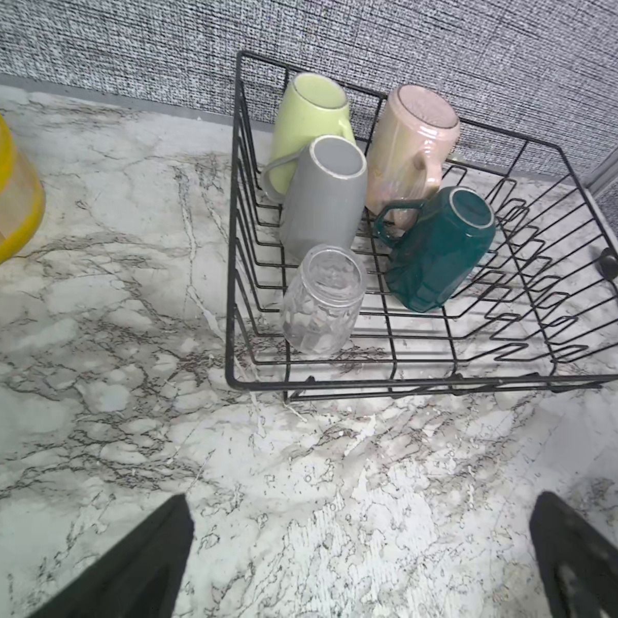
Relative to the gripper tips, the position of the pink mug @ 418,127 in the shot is higher.
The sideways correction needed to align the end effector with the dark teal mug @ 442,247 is 3 inches to the right.
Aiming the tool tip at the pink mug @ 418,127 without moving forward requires 2 inches to the right and 4 inches up.
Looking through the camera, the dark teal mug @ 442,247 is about 12 inches away.
